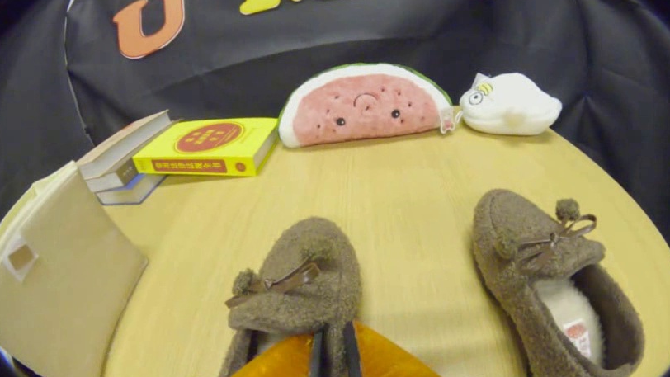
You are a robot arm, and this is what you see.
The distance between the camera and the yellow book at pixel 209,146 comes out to 43.1 centimetres.
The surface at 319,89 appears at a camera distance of 41.2 centimetres.
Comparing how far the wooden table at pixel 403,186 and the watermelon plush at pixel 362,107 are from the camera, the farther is the watermelon plush.
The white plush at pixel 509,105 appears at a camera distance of 37.0 centimetres.
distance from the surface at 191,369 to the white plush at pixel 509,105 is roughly 58.0 centimetres
